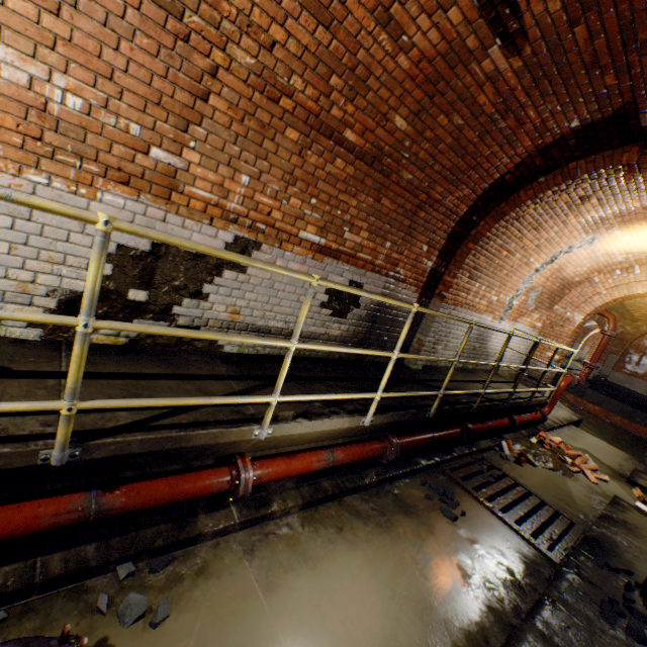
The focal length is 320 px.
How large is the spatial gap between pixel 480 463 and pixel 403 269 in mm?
3436

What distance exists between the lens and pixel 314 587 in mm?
2494

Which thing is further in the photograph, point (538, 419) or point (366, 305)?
point (538, 419)

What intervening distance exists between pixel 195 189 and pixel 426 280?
3.79m

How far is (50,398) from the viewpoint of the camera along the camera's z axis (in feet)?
6.68

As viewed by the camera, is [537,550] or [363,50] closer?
[363,50]

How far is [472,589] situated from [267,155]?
14.7 ft

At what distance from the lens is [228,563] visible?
245cm

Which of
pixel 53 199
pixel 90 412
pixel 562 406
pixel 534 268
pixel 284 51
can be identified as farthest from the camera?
pixel 562 406

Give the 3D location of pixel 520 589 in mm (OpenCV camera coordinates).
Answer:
(1920, 2601, 3158)

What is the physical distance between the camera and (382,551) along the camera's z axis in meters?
3.04

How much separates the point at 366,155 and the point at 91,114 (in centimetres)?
249

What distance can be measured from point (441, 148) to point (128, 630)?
4986 millimetres

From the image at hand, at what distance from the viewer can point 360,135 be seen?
336cm

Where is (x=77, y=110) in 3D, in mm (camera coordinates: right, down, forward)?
(-1714, -1481, 2252)

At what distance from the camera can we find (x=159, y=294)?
3.05 m

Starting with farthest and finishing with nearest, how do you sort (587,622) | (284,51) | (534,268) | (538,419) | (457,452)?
(538,419), (534,268), (457,452), (587,622), (284,51)

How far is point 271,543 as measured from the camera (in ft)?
8.95

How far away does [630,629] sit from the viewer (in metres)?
2.84

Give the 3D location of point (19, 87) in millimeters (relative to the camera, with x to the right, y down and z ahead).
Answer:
(-1939, -1506, 2064)

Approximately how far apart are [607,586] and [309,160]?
5.42 meters

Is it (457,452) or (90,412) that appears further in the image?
(457,452)

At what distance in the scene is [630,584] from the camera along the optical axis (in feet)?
11.3
